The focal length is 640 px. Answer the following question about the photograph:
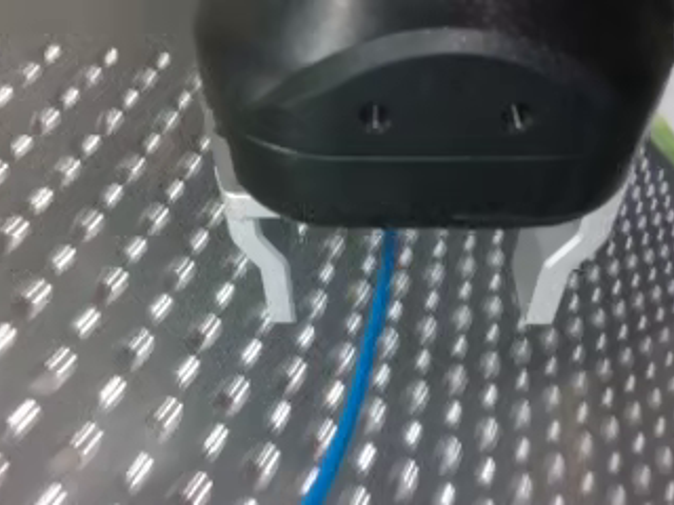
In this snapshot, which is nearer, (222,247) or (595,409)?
(222,247)

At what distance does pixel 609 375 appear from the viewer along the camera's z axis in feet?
0.860

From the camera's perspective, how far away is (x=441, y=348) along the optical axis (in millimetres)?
223

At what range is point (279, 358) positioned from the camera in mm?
188

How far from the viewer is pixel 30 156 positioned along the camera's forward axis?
0.191 m

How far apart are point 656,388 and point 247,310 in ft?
0.619

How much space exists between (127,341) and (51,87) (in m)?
0.093

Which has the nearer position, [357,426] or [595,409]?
[357,426]

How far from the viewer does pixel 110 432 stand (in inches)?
6.05

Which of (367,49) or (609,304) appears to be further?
(609,304)

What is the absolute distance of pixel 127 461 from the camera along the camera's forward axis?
15.1 cm

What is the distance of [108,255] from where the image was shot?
0.599 ft

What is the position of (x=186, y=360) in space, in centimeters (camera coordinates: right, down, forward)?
(-4.1, 2.9, 17.4)

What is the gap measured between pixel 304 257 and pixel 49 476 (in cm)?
10.3

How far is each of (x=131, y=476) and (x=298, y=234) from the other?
0.326ft

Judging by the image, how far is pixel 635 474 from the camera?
234 mm

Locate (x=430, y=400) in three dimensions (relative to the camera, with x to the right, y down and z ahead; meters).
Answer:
(0.031, 0.048, 0.206)

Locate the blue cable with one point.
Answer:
[373,316]
